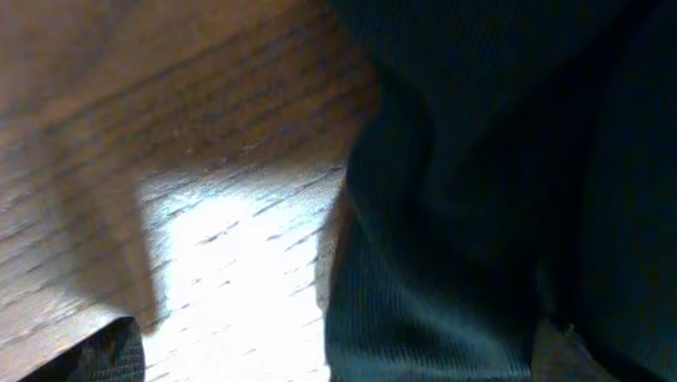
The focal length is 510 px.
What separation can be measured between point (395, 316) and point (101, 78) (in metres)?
0.07

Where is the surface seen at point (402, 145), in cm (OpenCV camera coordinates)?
(1.1, -0.8, 8.7)

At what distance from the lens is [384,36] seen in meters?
0.08

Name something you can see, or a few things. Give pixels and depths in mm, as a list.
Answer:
- clothes [587,128]: 88 mm
- black garment [542,128]: 87 mm

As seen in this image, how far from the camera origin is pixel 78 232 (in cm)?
9.2

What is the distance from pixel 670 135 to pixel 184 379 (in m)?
0.10

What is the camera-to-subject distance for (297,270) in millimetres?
100

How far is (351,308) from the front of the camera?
0.10 meters

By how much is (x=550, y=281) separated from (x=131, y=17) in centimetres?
8.7

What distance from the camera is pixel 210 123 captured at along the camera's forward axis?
3.38 inches

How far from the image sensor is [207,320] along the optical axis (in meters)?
0.10

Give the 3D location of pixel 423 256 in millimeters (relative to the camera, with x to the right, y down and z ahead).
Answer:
(15, 12, 92)

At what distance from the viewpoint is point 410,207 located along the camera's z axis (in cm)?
9.0

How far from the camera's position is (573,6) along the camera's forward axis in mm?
78
